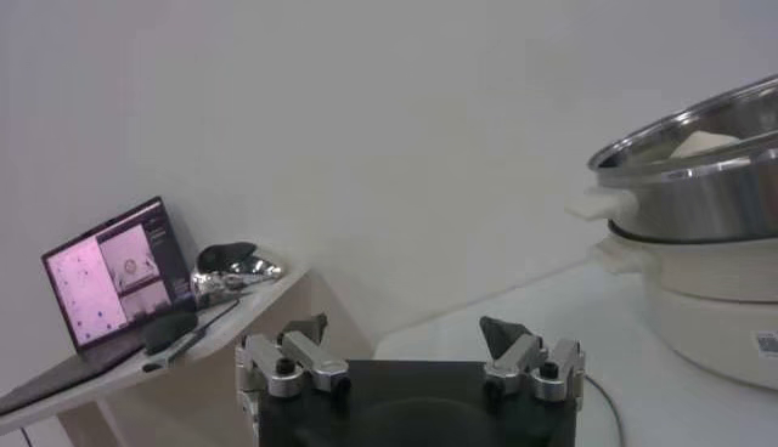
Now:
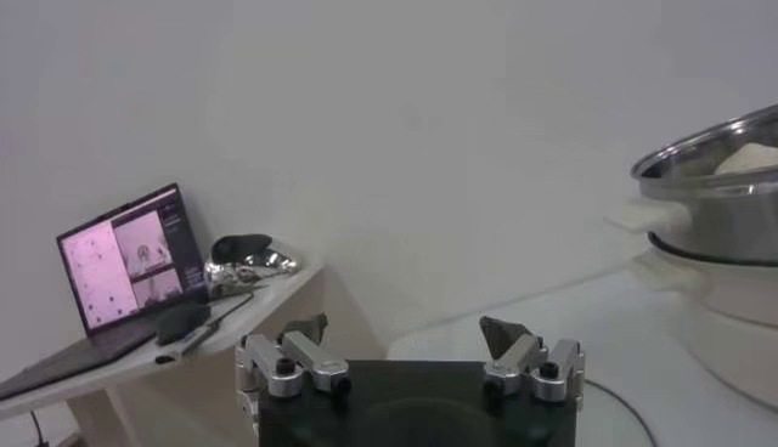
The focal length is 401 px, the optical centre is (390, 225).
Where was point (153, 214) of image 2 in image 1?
[138, 228]
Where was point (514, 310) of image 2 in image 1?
[497, 304]
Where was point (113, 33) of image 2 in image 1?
[90, 51]
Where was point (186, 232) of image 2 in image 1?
[171, 244]
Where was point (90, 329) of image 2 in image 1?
[80, 346]
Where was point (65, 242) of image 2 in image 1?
[50, 260]
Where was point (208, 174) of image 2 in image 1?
[191, 186]
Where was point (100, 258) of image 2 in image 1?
[86, 274]
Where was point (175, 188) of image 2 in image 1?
[159, 201]
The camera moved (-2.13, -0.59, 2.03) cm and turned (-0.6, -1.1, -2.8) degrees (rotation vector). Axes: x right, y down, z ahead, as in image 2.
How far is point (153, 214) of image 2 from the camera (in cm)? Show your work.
In image 1: (138, 228)
Lens distortion: small
Without the rotation = (138, 228) rotated by (0.6, 1.1, 2.8) degrees = (149, 212)
Shift in x = 149 − 153 = -4 px, too small to triangulate
Estimated depth ≈ 86.0 cm
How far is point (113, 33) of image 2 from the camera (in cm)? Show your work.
In image 1: (90, 51)
Lens distortion: small
Without the rotation = (90, 51) rotated by (0.6, 1.1, 2.8) degrees = (109, 34)
Shift in x = 109 − 113 = -4 px, too small to triangulate
Estimated depth ≈ 81.8 cm
